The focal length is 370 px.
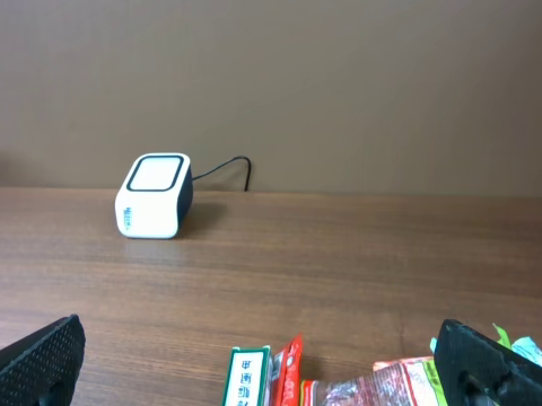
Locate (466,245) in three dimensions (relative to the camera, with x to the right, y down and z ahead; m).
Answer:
(0.249, 0.054, 0.471)

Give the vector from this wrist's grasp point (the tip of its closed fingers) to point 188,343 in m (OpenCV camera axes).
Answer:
(-0.074, 0.096, 0.241)

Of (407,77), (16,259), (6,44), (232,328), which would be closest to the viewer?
(232,328)

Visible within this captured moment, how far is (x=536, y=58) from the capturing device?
499 mm

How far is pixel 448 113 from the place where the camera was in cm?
54.8

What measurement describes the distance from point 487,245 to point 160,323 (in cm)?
40.4

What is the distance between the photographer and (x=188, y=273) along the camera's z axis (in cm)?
43.5

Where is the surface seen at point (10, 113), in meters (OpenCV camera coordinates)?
(-0.471, -0.163, 0.642)

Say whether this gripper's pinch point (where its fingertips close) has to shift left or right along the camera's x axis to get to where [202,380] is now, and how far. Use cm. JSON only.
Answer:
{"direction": "left", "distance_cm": 5.3}

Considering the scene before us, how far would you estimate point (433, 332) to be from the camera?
341mm

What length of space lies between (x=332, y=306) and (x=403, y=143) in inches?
12.47

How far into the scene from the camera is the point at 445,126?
558 mm

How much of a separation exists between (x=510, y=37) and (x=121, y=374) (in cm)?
60.6

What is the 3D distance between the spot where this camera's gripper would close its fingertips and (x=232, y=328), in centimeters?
27.3

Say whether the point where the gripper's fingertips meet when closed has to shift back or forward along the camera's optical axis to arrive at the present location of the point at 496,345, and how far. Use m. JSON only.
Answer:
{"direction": "back", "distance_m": 0.018}

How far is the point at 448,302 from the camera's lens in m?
0.377

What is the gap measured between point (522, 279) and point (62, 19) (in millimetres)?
718

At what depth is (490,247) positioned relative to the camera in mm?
464

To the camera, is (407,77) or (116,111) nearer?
(407,77)

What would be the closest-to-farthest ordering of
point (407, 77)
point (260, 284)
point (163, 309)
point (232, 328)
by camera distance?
point (232, 328), point (163, 309), point (260, 284), point (407, 77)

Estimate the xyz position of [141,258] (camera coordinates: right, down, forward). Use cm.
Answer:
(-16.6, 7.2, 46.6)

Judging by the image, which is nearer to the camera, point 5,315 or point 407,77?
point 5,315

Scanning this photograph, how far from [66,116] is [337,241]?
0.513 meters

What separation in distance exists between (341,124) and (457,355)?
1.705 feet

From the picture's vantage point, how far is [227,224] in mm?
540

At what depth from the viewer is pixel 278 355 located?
29.8cm
